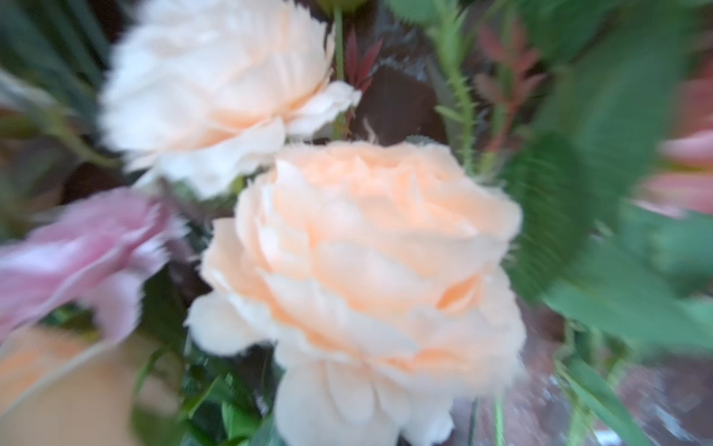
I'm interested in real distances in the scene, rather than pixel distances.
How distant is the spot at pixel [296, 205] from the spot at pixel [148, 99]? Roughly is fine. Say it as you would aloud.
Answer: four centimetres
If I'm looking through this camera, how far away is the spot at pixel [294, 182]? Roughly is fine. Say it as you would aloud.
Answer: six centimetres
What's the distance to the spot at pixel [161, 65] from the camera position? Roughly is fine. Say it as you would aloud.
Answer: six centimetres
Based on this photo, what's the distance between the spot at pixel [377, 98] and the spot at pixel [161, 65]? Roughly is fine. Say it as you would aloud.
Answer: eight centimetres
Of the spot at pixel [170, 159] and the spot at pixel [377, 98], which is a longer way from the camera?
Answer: the spot at pixel [377, 98]
